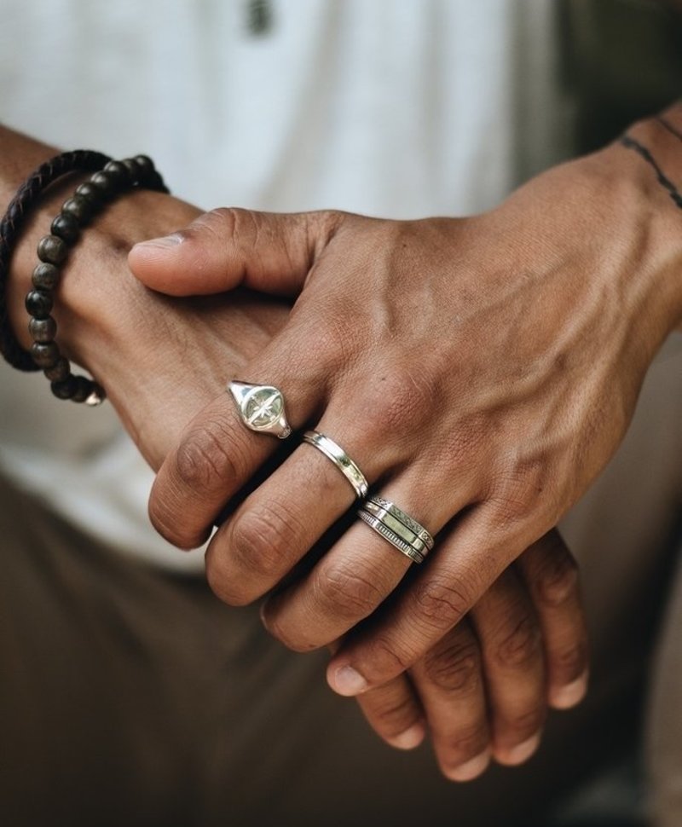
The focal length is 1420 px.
Which one is physically bigger: the dark wooden bead bracelet seen at (58, 256), or the stacked ring seen at (397, 528)?

The dark wooden bead bracelet

Sanity check: how long is the silver ring seen at (391, 536) really?

21 mm

Measure longest side of the compass symbol ring seen at (261, 408).

21 mm

